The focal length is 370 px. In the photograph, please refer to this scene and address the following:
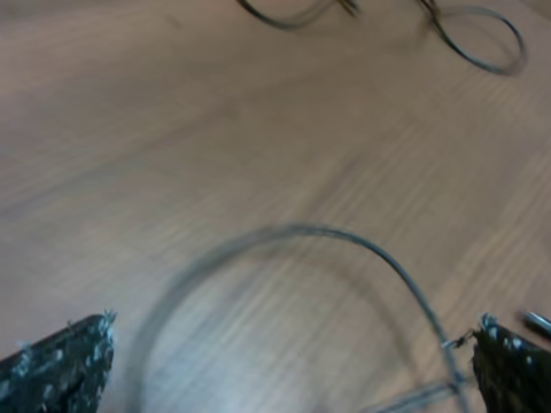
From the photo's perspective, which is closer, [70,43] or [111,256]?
[111,256]

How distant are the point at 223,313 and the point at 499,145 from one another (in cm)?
32.3

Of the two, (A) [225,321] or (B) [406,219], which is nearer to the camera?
(A) [225,321]

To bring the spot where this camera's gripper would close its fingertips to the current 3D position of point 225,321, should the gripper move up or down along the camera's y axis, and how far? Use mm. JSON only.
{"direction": "down", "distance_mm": 29}

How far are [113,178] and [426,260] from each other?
217 mm

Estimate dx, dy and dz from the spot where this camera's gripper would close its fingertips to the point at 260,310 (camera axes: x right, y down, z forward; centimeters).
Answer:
(-1.4, 2.5, 11.7)

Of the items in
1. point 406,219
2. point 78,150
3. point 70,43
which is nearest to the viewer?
point 78,150

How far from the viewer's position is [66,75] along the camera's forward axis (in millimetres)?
283

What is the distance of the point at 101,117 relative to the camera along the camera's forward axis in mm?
268

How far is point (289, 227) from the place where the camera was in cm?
24.9

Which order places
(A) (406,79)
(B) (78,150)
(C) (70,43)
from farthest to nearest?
(A) (406,79) > (C) (70,43) > (B) (78,150)

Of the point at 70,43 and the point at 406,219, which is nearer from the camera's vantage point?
the point at 406,219

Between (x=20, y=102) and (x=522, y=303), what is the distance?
1.235 ft

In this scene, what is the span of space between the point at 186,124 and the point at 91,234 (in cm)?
10.8

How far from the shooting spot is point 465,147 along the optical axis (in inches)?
13.67

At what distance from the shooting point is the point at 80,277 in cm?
20.2

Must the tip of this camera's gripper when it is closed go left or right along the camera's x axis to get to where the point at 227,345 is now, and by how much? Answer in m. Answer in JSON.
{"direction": "left", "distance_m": 0.030}

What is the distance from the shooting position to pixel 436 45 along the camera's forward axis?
0.456m

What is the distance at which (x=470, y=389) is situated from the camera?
211 mm

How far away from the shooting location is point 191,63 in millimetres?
324

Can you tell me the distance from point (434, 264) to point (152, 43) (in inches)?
11.56

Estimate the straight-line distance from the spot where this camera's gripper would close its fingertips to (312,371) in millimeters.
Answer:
119

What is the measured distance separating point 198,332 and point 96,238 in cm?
7.9

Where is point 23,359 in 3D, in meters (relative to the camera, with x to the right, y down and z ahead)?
(-0.046, 0.028, 0.071)

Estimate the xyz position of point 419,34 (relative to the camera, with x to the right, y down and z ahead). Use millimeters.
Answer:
(183, -218, 461)

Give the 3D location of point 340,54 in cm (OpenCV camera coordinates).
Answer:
(6.9, -16.0, 38.9)

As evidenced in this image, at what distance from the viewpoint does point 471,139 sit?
0.357 metres
